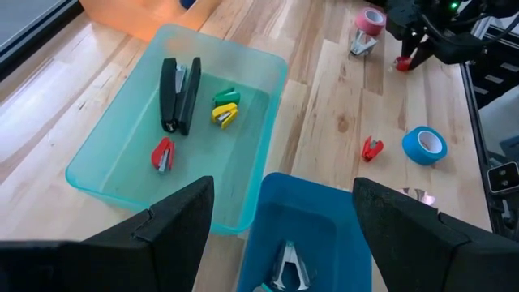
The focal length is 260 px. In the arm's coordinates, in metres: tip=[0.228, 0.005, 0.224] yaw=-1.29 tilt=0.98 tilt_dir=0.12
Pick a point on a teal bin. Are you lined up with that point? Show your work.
Teal bin: pixel (112, 173)
Where the gripper would land if it went straight down: (225, 281)
Gap right in the image ≈ -0.148 m
Gap up in the image ≈ 0.115 m
Image right, in the arm's axes = (cos(yaw), sin(yaw)) = (cos(-1.29), sin(-1.29)) = (0.277, -0.961)
Image up, in the arm's axes = (-sin(yaw), cos(yaw)) = (0.961, 0.277)
Move = gap right * image right + gap up * image up = -0.148 * (0.277, -0.961) + 0.115 * (0.961, 0.277) = (0.070, 0.174) m
Target = tip + move = (0.228, 0.005) + (0.070, 0.174) = (0.298, 0.179) m
Length of the move = sqrt(0.070^2 + 0.174^2) = 0.188 m
Lined up (within 0.02 m)? 0.188 >= 0.02, so no
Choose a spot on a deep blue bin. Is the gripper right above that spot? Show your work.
Deep blue bin: pixel (305, 212)
Where the gripper would land if it went straight down: (225, 281)
Gap right in the image ≈ 0.098 m
Gap up in the image ≈ 0.085 m
Image right, in the arm's axes = (cos(yaw), sin(yaw)) = (cos(-1.29), sin(-1.29)) = (0.277, -0.961)
Image up, in the arm's axes = (-sin(yaw), cos(yaw)) = (0.961, 0.277)
Move = gap right * image right + gap up * image up = 0.098 * (0.277, -0.961) + 0.085 * (0.961, 0.277) = (0.109, -0.071) m
Target = tip + move = (0.228, 0.005) + (0.109, -0.071) = (0.337, -0.066) m
Length of the move = sqrt(0.109^2 + (-0.071)^2) = 0.130 m
Lined up (within 0.02 m)? 0.130 >= 0.02, so no
